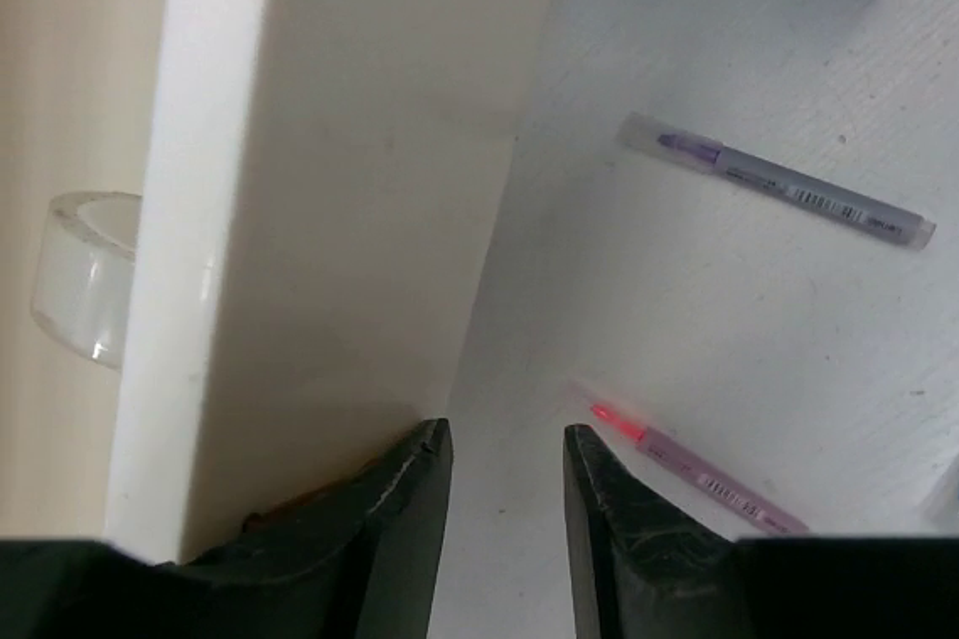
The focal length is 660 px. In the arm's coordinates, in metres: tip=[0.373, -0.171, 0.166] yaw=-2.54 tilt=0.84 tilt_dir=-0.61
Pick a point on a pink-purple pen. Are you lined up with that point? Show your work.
Pink-purple pen: at (683, 462)
Spot straight below the gripper: (644, 368)
Offset right in the image ≈ 0.019 m
Offset up in the image ≈ -0.040 m
Image right, in the arm's axes = (cos(yaw), sin(yaw)) = (cos(-2.54), sin(-2.54)) = (-0.824, -0.566)
Image up, in the arm's axes = (-sin(yaw), cos(yaw)) = (0.566, -0.824)
Move = offset right × image right + offset up × image up = 0.019 × (-0.824, -0.566) + (-0.040) × (0.566, -0.824) = (-0.038, 0.022) m
Target = tip + move = (0.373, -0.171) + (-0.038, 0.022) = (0.335, -0.149) m
Length of the move = √((-0.038)² + 0.022²) = 0.044 m
Lined up (within 0.02 m)? 0.044 ≥ 0.02, so no
